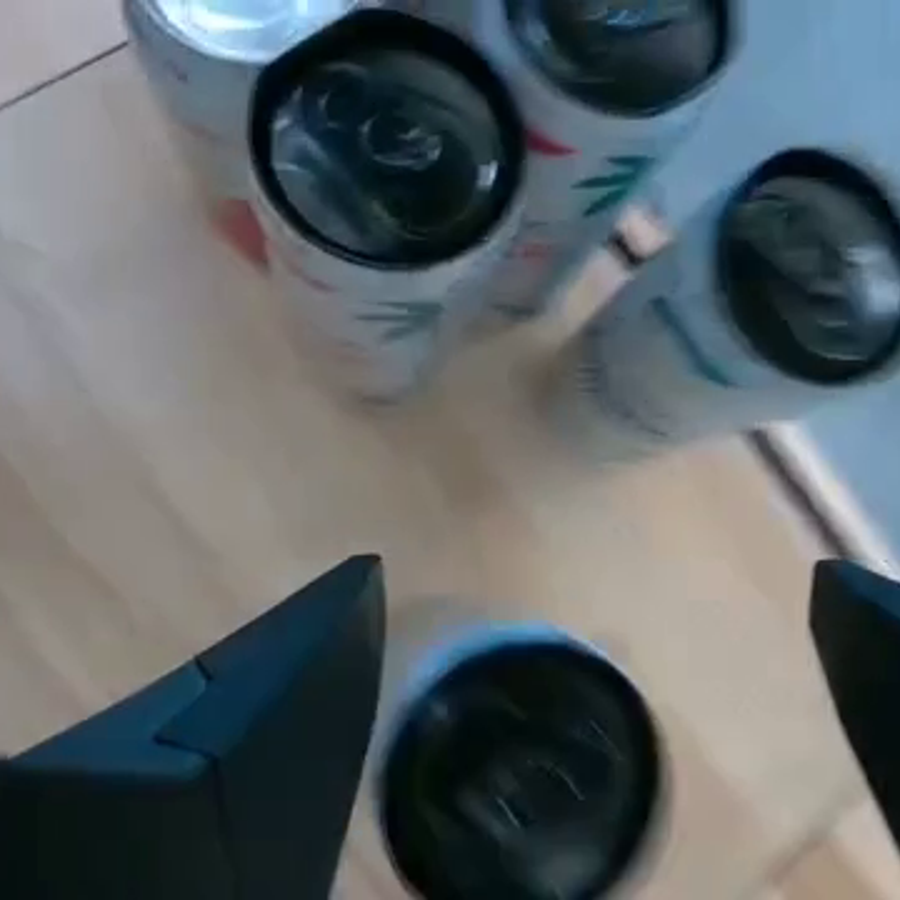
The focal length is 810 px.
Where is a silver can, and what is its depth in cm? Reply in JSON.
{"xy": [386, 138], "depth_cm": 16.5}
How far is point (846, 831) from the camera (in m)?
0.36
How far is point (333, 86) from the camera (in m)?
0.16
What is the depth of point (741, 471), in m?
0.34
